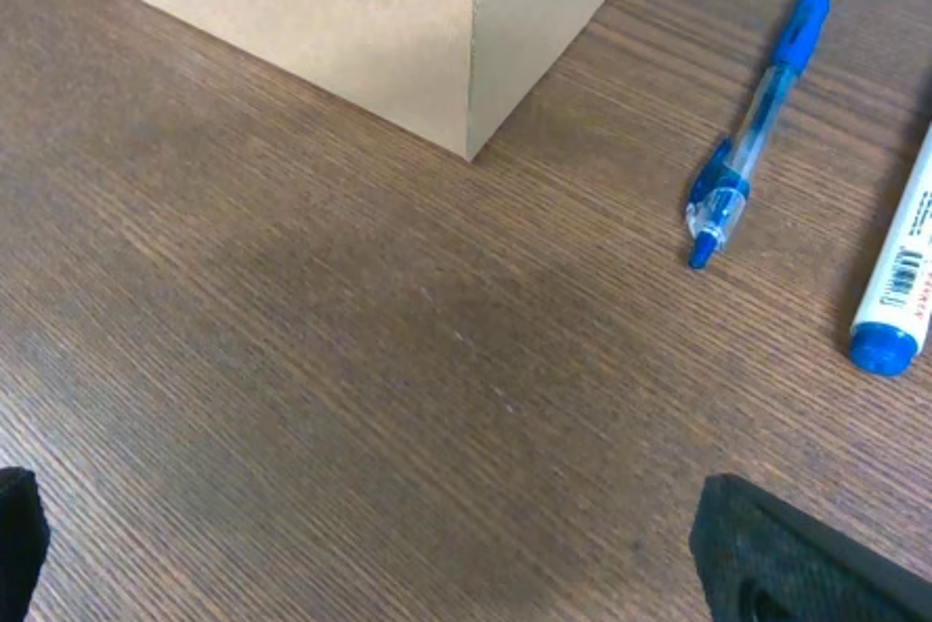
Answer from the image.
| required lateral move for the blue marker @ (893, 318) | Right. |
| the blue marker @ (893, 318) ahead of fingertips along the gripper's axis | 3.3 inches. |
